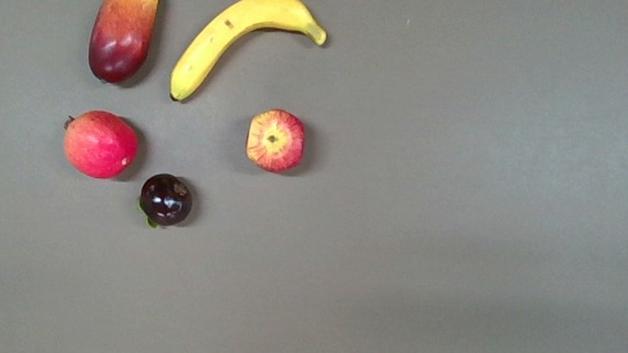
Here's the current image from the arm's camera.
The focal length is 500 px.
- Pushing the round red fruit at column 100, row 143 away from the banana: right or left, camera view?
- Left.
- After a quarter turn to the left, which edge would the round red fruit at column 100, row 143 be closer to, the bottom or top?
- Bottom.
